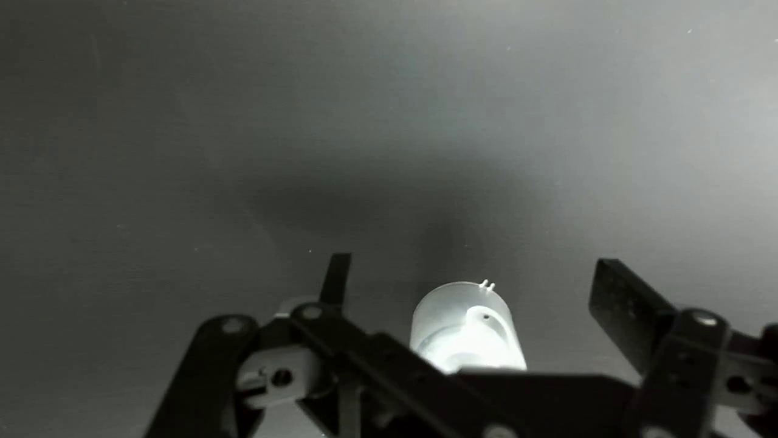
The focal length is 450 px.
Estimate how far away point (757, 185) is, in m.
0.233
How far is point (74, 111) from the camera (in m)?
0.256
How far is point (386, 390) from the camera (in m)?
0.082
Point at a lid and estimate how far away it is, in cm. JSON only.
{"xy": [450, 316], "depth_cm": 23.0}
